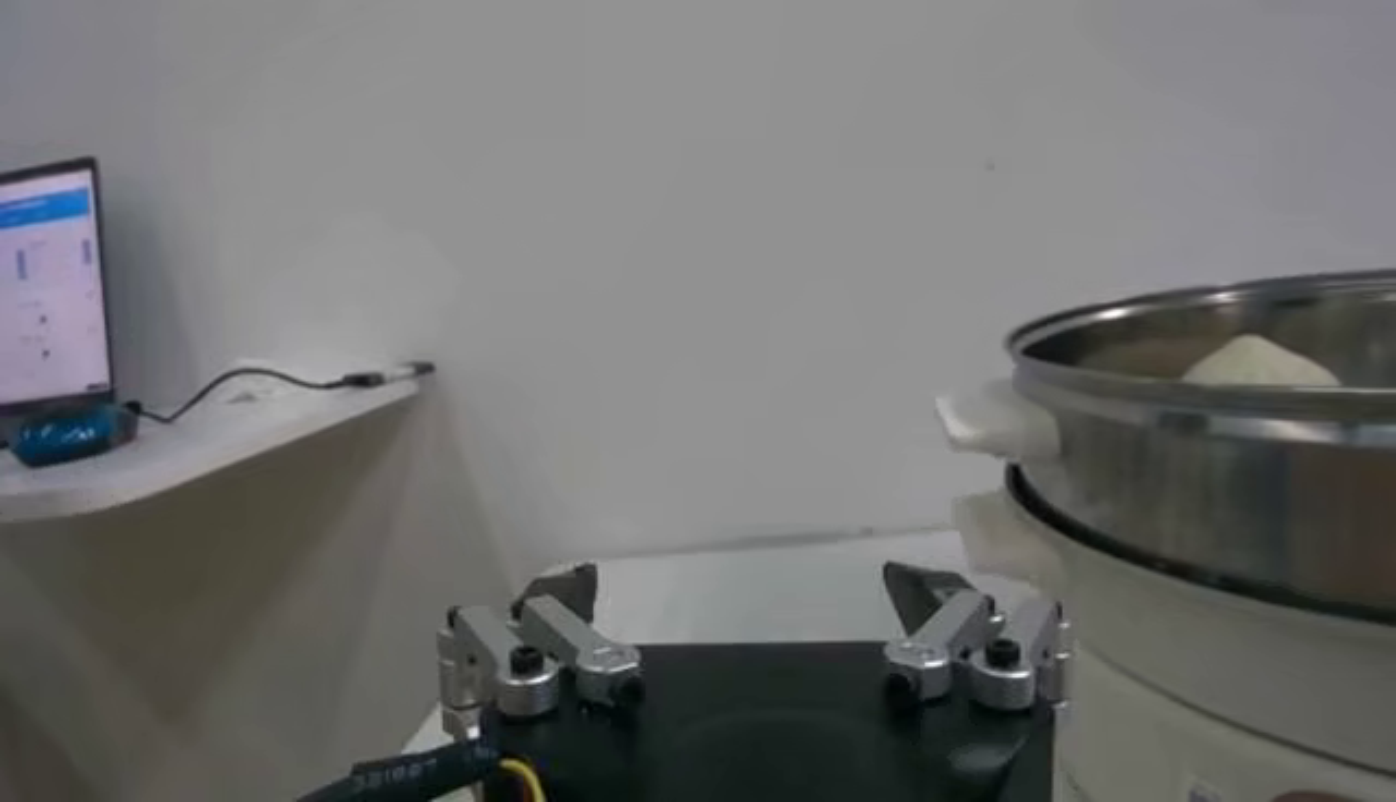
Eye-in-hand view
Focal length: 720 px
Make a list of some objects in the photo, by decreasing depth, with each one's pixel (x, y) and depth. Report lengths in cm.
1. white steamed bun: [1244, 360]; 36.6 cm
2. white electric cooker: [1183, 689]; 27.0 cm
3. stainless steel steamer pot: [1285, 495]; 22.1 cm

